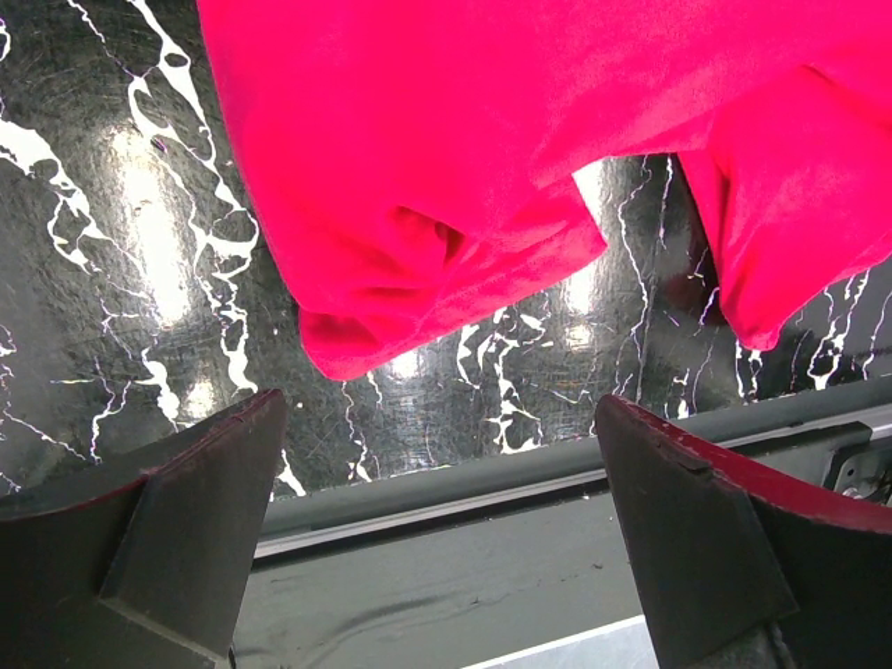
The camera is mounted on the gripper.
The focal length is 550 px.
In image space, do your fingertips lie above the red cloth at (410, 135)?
No

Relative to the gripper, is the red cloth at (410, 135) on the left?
Yes

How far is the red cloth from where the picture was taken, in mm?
Approx. 175 millimetres

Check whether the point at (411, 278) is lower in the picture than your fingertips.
No

